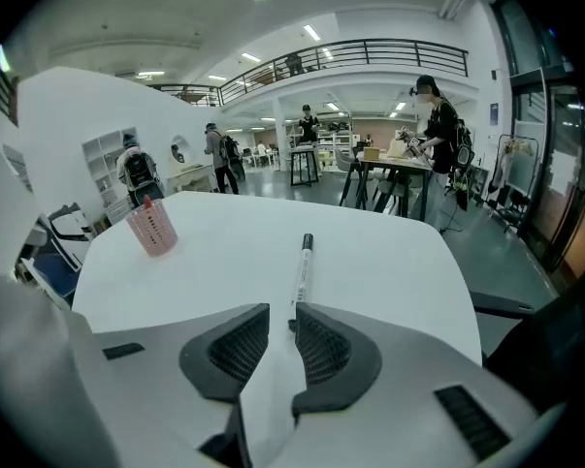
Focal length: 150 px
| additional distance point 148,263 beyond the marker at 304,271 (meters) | 0.04 |
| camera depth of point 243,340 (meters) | 0.07 |
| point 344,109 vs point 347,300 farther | point 344,109 |
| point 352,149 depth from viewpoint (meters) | 3.62 |
